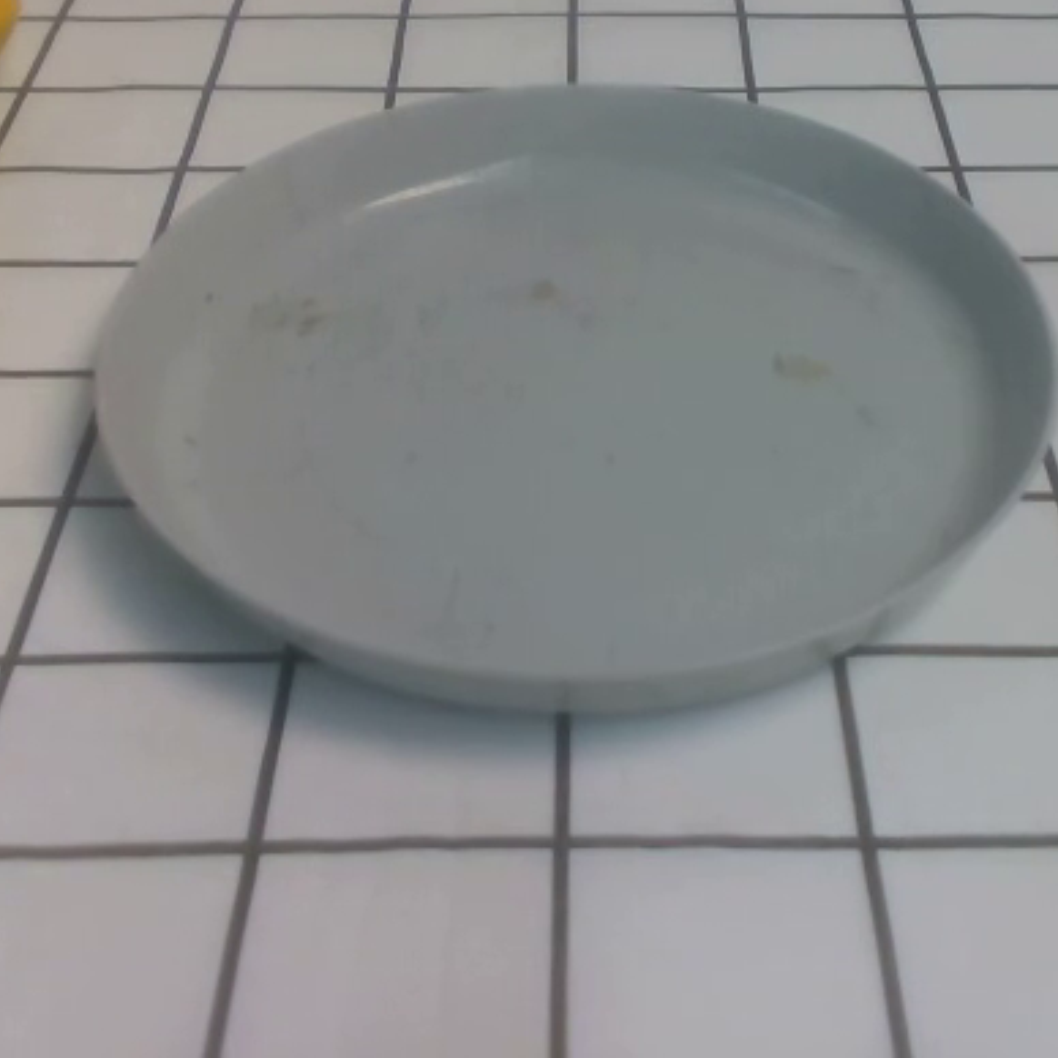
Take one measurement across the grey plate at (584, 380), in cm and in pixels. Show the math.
Physical span ≈ 19.0 cm
Edge pixels: (96, 400), (1056, 400)
Span in the image = 1056 − 96 = 960 px
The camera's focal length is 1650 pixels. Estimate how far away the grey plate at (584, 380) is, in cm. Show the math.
Distance from the camera = focal length × physical span / span in the image = 1650 × 19.0 / 960 = 32.7 cm
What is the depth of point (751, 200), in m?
0.409
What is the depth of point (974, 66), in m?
0.469
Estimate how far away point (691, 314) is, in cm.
37.6
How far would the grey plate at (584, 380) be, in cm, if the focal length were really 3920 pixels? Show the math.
Distance from the camera = focal length × physical span / span in the image = 3920 × 19.0 / 960 = 77.6 cm
